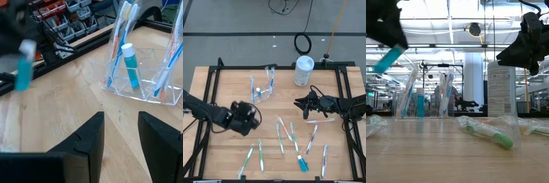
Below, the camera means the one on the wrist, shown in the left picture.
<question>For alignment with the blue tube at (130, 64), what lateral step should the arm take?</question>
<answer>Roughly 3.8 cm to the right.</answer>
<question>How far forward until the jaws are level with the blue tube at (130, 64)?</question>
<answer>22.7 cm from the fingertips.</answer>
